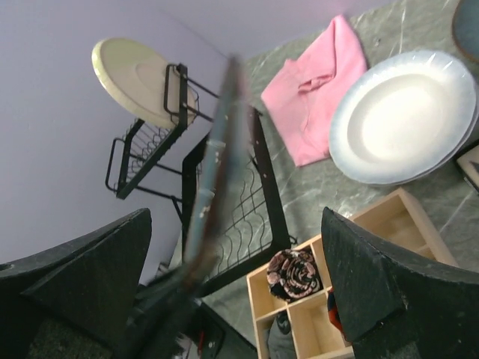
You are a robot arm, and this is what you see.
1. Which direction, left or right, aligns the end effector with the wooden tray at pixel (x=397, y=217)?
For the wooden tray at pixel (x=397, y=217), it's right.
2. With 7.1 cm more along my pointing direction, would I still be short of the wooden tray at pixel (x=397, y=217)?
yes
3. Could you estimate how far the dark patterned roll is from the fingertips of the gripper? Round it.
36 cm, roughly.
